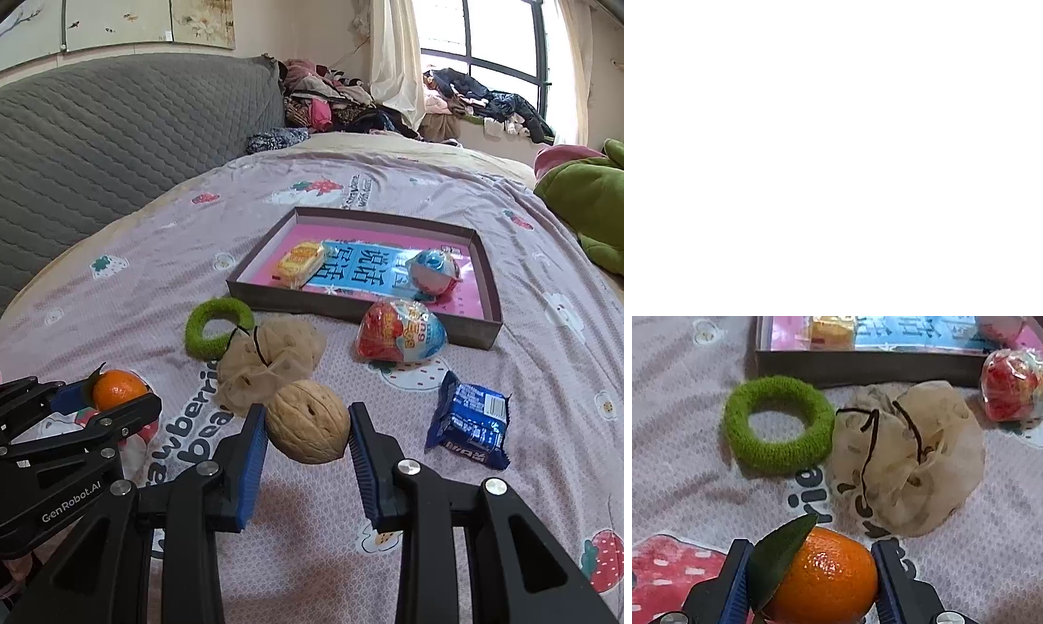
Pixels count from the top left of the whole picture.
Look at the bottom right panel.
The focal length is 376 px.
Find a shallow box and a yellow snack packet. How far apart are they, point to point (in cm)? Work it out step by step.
Shallow box: pixel (884, 370), depth ≈ 27.6 cm
Yellow snack packet: pixel (831, 318), depth ≈ 30.1 cm
Difference in the image plane ≈ 6.4 cm
Depth difference = 30.1 − 27.6 = 2.5 cm
Total distance = √(difference in the image plane² + depth difference²) = √(6.4² + 2.5²) = 6.9 cm
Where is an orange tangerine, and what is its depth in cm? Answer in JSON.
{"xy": [825, 581], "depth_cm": 9.4}
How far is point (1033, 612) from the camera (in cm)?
15.6
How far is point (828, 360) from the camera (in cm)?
26.7
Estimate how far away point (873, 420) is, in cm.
19.3
